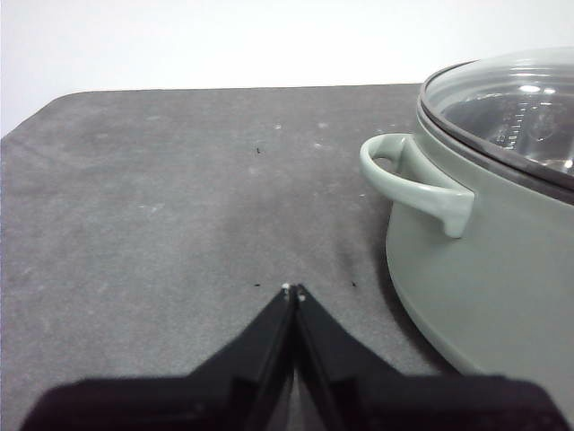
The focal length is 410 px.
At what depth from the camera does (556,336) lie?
0.169m

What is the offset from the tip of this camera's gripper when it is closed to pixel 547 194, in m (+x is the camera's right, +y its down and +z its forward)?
(0.097, -0.035, 0.023)

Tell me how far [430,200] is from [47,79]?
77.1cm

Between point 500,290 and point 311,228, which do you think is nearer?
point 500,290

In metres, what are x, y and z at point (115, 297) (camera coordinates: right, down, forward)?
(-0.131, 0.060, 0.299)

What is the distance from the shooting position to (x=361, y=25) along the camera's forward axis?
708 millimetres

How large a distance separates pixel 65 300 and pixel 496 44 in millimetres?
780

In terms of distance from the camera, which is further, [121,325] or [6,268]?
[6,268]

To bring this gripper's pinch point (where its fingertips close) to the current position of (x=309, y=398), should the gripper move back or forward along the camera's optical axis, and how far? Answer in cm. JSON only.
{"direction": "back", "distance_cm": 3.7}

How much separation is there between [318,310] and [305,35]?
692 millimetres

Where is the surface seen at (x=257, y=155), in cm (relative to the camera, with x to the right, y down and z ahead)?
(-4.4, -7.4, 49.9)

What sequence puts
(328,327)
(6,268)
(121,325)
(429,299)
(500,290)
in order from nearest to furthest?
1. (328,327)
2. (500,290)
3. (429,299)
4. (121,325)
5. (6,268)

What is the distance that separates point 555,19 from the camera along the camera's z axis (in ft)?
2.340

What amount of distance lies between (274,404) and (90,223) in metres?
0.346

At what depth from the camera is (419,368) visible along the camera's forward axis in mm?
248

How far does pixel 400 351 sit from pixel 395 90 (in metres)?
0.543

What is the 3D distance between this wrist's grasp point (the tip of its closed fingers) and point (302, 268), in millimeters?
194

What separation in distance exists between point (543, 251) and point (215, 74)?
68.0 centimetres

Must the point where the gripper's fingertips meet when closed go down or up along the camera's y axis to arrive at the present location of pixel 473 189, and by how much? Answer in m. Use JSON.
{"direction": "up", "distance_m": 0.039}

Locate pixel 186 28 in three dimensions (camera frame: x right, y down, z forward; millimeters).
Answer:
(-181, -319, 695)

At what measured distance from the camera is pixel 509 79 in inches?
11.70

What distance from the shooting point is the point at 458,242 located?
0.197m

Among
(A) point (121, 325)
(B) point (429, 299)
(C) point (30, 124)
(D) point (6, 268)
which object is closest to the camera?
(B) point (429, 299)

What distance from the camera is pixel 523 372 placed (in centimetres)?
18.7

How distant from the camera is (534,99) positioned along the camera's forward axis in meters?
0.298

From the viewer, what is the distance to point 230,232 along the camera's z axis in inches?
14.46

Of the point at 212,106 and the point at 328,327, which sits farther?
the point at 212,106
